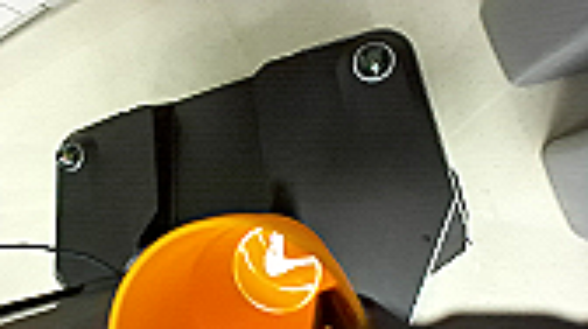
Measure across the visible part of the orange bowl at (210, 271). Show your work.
True size ≈ 8.6 cm
Edges: (127, 271), (341, 271)
Size in the image = 341 − 127 = 214 px
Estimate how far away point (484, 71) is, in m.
0.634
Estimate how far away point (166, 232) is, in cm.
49.6
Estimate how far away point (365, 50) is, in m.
0.419
